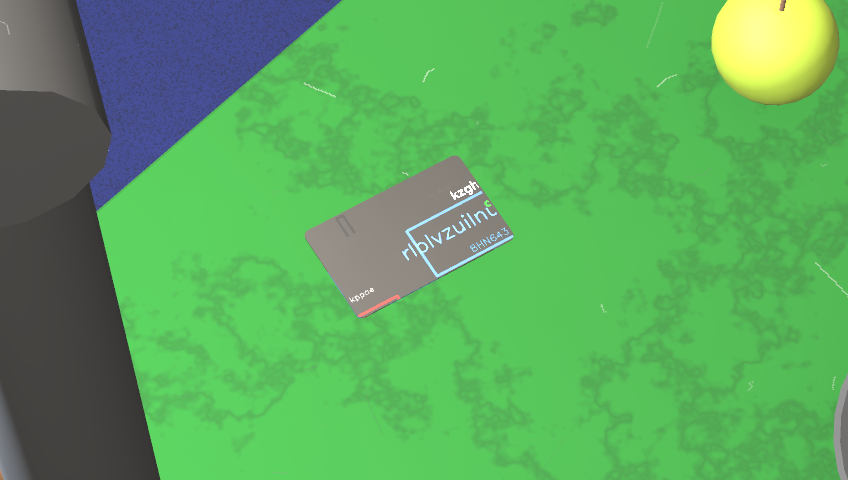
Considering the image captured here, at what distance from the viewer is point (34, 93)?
676 mm

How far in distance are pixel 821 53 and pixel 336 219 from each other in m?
0.24

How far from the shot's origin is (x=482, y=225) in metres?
1.35

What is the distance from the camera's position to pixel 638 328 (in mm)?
1321

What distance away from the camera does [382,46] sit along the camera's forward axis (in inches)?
54.99

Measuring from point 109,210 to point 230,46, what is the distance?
0.88 m

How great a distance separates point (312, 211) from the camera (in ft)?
4.43

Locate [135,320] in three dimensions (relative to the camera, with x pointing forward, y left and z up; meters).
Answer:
(1.322, 0.135, -0.038)

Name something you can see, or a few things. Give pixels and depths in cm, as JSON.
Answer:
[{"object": "card", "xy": [408, 236], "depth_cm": 134.3}]

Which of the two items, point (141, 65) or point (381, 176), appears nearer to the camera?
point (381, 176)

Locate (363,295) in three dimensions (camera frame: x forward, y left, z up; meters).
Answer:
(1.328, 0.028, -0.026)

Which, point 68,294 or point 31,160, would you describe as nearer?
point 31,160

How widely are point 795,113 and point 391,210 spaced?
20.4 centimetres

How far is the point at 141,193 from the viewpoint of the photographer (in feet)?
4.45

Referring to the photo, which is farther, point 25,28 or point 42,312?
point 42,312

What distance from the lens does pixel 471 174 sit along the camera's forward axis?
136.0cm

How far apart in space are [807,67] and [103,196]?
0.92 metres

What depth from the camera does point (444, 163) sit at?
136.3 cm
